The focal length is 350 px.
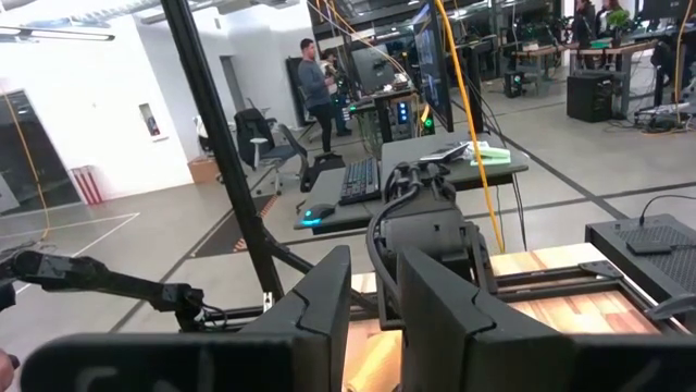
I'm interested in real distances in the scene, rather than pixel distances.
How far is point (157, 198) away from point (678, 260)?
5746mm

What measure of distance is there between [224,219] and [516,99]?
16.909 ft

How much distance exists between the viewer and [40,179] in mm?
4918

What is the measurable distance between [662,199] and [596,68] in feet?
9.525

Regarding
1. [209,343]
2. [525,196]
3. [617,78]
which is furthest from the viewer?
[617,78]

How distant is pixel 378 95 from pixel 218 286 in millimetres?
2335

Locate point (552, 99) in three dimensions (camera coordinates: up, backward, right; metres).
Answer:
(1.615, -5.695, 3.412)

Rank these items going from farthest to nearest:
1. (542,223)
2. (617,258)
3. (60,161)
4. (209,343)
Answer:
(60,161)
(542,223)
(617,258)
(209,343)

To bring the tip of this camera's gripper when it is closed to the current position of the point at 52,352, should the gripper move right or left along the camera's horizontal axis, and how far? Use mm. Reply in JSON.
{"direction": "left", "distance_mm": 40}

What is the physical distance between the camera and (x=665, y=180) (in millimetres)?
2793

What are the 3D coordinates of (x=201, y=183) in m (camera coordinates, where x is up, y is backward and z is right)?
(0.228, -5.465, -2.247)

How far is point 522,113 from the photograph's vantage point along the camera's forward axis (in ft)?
17.753

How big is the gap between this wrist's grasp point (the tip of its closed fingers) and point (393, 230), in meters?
0.178

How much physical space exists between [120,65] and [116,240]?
2421mm

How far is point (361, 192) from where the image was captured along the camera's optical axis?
4.225 feet

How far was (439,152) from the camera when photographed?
50.79 inches

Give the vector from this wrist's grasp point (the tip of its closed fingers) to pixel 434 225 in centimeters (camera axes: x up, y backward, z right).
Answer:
(-0.4, -16.8, 6.0)

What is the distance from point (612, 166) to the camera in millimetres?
3224

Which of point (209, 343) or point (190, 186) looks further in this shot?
point (190, 186)

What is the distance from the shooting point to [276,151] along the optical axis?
4.415 m

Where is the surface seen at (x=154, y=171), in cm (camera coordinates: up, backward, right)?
(40.1, -525.5, -287.5)

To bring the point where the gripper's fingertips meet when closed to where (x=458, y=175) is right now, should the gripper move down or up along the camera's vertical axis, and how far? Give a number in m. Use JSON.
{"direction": "up", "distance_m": 0.089}

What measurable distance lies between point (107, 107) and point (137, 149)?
26.86 inches

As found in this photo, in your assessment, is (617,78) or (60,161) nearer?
(617,78)

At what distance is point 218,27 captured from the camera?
16.536 feet

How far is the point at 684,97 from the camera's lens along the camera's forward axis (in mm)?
3788

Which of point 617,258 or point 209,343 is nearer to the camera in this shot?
point 209,343
